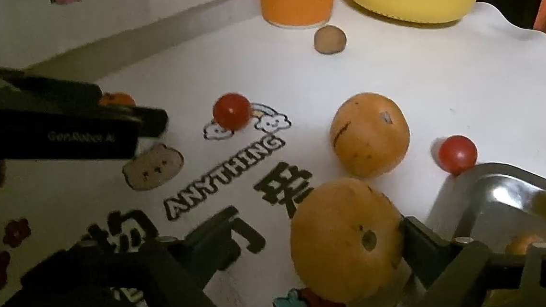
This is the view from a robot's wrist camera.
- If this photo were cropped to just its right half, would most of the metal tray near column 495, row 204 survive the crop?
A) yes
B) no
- A
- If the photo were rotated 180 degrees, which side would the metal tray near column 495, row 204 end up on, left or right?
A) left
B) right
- A
